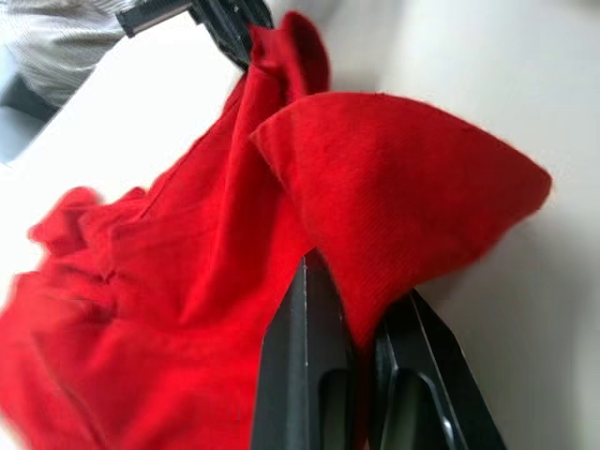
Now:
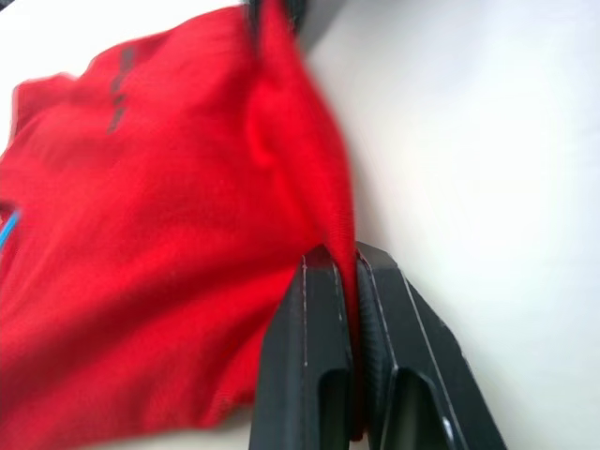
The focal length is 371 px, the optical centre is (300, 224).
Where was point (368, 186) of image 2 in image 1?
hidden
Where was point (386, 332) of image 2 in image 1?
on the gripper
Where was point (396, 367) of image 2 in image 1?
on the gripper
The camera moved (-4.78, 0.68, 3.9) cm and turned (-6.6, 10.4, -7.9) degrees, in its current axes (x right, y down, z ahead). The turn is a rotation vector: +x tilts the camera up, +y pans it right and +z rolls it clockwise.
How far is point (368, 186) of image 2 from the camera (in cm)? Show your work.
In image 1: hidden, so can't triangulate
Depth ≈ 11.4 cm
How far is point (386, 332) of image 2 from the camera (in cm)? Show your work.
In image 1: it moves with the camera, so can't triangulate
Depth ≈ 6.2 cm
